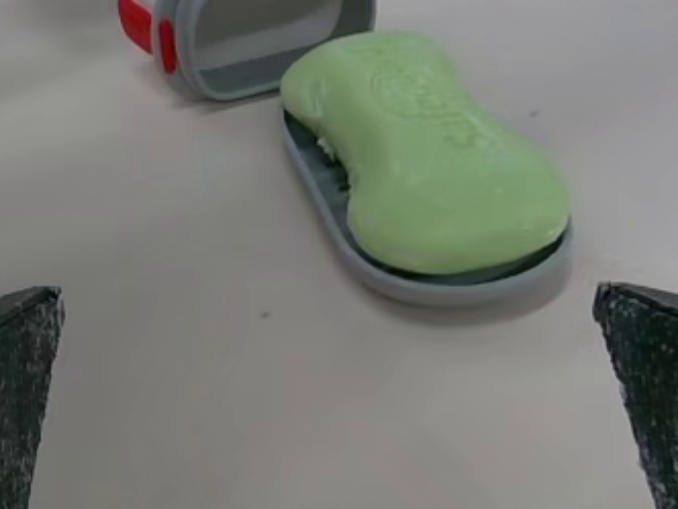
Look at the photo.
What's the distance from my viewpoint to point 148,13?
23.6 cm
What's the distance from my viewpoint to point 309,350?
17.2 cm
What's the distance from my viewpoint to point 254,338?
17.4 cm
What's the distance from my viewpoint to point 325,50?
21.5 cm
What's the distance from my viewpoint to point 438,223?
17.1 cm
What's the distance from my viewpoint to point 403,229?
17.2 cm
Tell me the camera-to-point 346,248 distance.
18.7 cm
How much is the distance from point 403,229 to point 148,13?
11.7 cm
